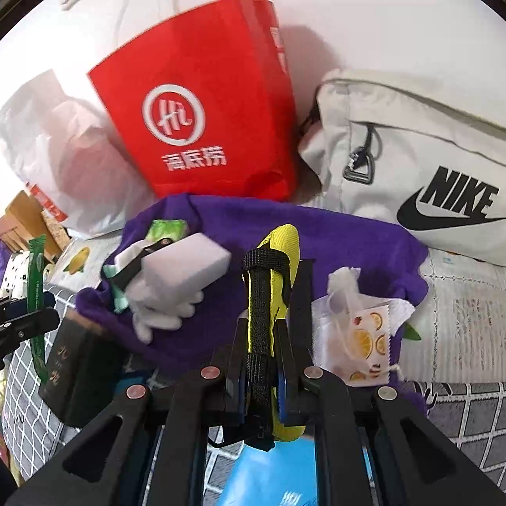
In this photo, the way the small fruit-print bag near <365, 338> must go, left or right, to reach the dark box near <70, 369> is left.
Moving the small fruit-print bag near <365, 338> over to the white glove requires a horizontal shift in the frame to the left.
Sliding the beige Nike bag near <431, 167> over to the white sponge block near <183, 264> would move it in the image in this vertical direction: down.
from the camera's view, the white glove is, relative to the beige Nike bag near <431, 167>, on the left.
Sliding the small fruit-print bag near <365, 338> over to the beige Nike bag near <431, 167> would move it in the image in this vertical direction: up.
